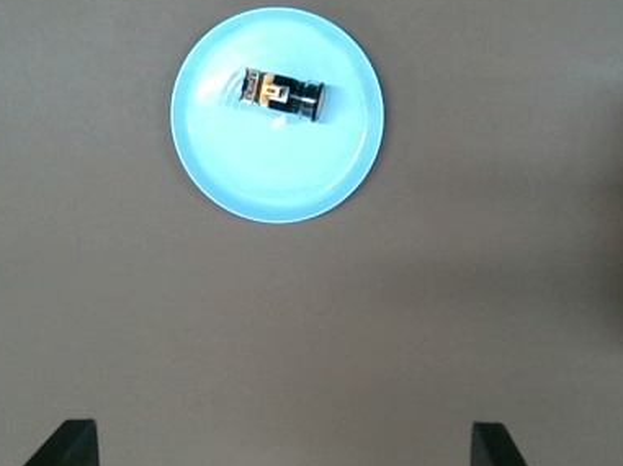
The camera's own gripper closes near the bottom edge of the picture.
the orange switch sideways correction = left by 2.7 centimetres
the blue plate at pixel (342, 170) lateral position vs fingertips = right by 2.6 centimetres
the orange switch forward offset from the fingertips along the gripper's axis = 37.7 centimetres
the blue plate distance from viewpoint = 56.8 centimetres
